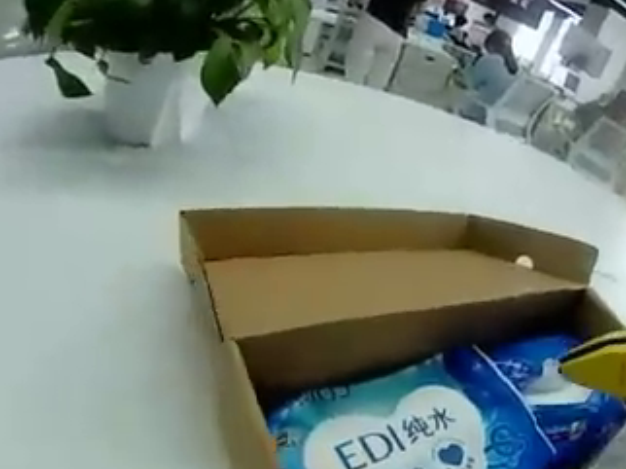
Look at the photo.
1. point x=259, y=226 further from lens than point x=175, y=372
yes
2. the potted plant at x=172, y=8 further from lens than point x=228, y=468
yes
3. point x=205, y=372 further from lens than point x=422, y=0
no
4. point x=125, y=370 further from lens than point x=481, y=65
no
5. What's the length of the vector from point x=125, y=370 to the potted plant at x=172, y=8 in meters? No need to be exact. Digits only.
0.34
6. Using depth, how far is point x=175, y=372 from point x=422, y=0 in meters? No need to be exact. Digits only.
2.73
